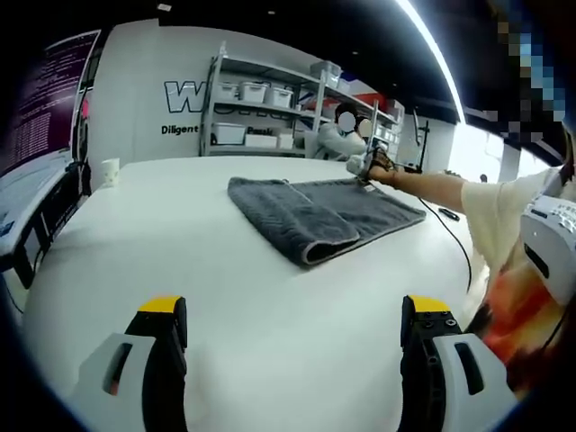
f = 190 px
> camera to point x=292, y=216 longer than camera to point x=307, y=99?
Nope
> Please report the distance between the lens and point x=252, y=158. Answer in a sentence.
It's roughly 3.4 ft from the lens.
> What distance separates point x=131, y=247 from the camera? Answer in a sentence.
I'd say 0.7 ft.
